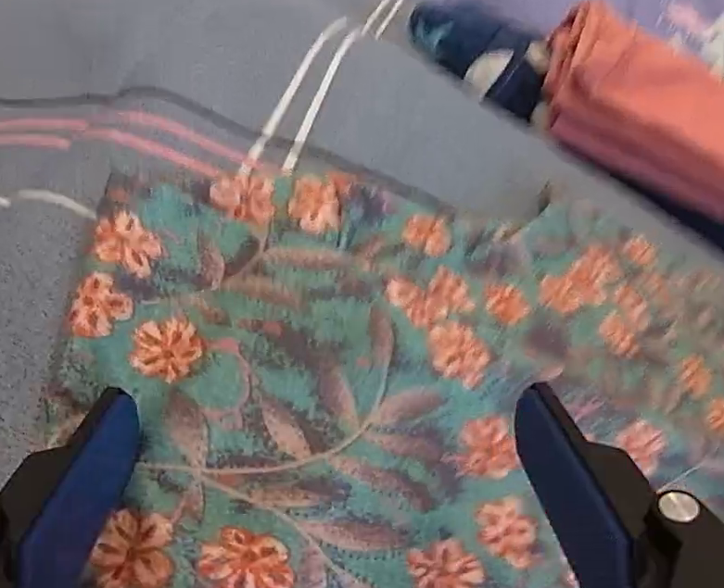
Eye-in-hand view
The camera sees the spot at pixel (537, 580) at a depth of 12.6 centimetres.
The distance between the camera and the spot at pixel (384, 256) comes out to 18.0 centimetres.
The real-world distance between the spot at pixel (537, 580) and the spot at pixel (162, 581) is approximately 8.9 centimetres.
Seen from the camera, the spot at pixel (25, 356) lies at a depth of 11.7 centimetres.
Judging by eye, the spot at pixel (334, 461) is 12.9 centimetres from the camera.
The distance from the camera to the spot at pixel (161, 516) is 10.2 centimetres.
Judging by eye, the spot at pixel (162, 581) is 9.2 centimetres from the camera.
